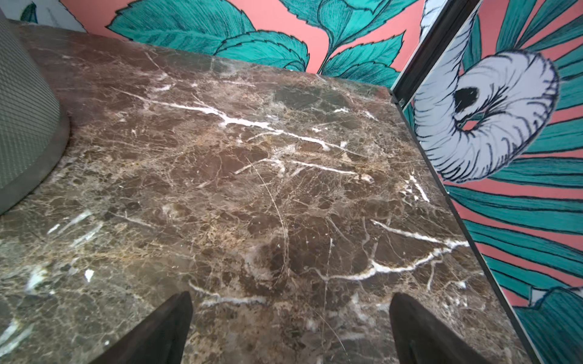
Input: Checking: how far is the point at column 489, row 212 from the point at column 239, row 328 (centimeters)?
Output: ~34.5 cm
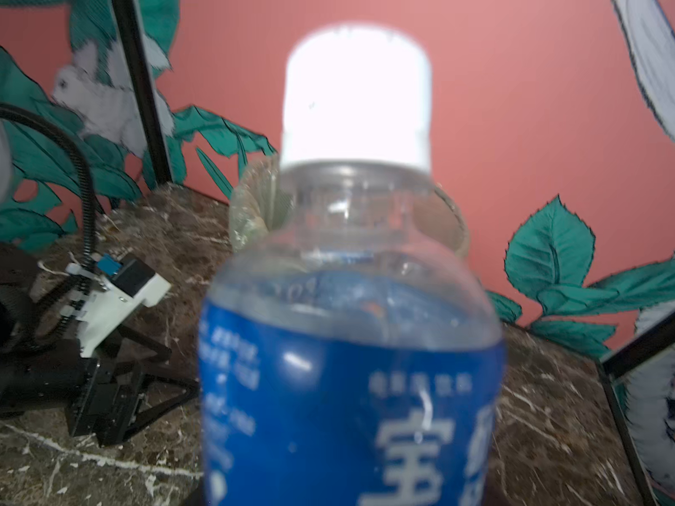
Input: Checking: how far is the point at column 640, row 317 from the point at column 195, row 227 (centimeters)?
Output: ~96.7 cm
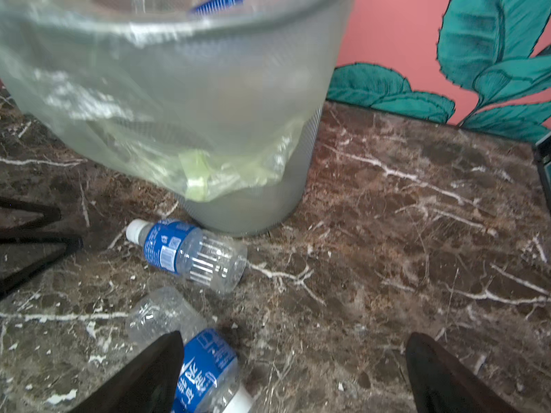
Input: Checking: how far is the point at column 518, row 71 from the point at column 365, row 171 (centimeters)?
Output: ~32.1 cm
